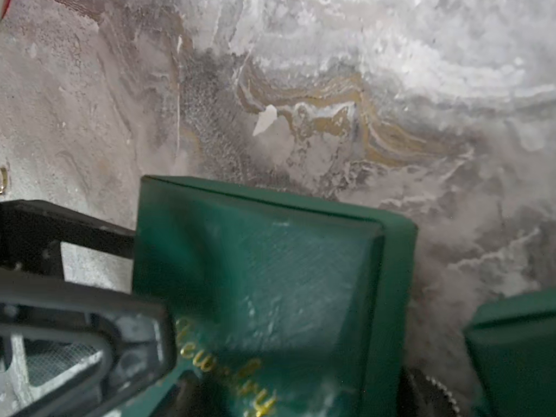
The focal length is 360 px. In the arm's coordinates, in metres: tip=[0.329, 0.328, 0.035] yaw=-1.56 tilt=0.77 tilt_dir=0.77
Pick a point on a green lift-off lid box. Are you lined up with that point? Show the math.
Green lift-off lid box: at (287, 358)
Where the gripper would land if it went straight down: (306, 391)
Offset right in the image ≈ 0.006 m, ignoring height (the point only appears left of the landing spot because of the viewpoint)
Offset up in the image ≈ 0.014 m
Image right, in the arm's axes = (cos(yaw), sin(yaw)) = (cos(-1.56), sin(-1.56)) = (0.011, -1.000)
Image up, in the arm's axes = (-sin(yaw), cos(yaw)) = (1.000, 0.011)
Move = offset right * image right + offset up * image up = 0.006 * (0.011, -1.000) + 0.014 * (1.000, 0.011) = (0.014, -0.006) m
Goal = tip + move = (0.329, 0.328) + (0.014, -0.006) = (0.343, 0.322) m
Length of the move = sqrt(0.014^2 + (-0.006)^2) = 0.015 m
Lined up (within 0.02 m)? 0.015 < 0.02, so yes
